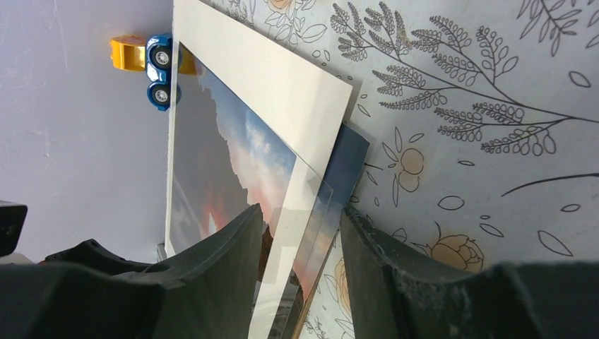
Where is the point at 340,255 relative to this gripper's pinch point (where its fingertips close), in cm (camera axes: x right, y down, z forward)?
(2.1, 2.5, 1.1)

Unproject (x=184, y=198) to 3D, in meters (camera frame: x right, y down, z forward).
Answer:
(-0.152, 0.033, 0.393)

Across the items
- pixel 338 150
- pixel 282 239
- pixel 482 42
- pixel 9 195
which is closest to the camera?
pixel 482 42

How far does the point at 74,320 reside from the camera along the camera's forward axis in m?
0.03

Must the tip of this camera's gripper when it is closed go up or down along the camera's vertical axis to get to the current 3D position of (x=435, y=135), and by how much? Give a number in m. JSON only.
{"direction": "up", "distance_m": 0.032}

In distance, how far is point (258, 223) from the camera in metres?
0.13

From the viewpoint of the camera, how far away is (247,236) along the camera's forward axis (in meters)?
0.11

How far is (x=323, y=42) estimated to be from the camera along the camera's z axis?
154 millimetres

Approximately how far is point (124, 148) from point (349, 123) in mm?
443

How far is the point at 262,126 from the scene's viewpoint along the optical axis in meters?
0.21

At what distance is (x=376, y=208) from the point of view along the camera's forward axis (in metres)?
0.14

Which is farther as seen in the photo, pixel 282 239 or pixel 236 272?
pixel 282 239

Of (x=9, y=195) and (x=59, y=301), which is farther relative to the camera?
(x=9, y=195)

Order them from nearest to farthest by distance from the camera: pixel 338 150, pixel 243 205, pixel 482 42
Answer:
pixel 482 42, pixel 338 150, pixel 243 205

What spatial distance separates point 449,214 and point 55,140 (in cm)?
50.6

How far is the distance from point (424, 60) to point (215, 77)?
0.20 metres

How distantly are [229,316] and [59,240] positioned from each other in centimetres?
56.8

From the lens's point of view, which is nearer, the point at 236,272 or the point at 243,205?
the point at 236,272

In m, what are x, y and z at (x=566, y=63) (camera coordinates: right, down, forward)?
(0.069, -0.029, 0.079)

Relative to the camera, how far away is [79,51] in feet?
1.24

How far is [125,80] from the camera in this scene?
423mm

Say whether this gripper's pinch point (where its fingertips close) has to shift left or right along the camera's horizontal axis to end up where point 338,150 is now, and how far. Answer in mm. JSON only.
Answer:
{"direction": "right", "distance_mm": 19}

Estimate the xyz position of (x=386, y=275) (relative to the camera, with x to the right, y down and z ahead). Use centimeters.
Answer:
(1.9, 2.3, 6.8)

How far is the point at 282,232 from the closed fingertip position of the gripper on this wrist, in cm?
5.7

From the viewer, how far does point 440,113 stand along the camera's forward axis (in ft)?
0.35

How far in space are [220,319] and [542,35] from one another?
0.11 m

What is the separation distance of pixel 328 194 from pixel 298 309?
0.09 m
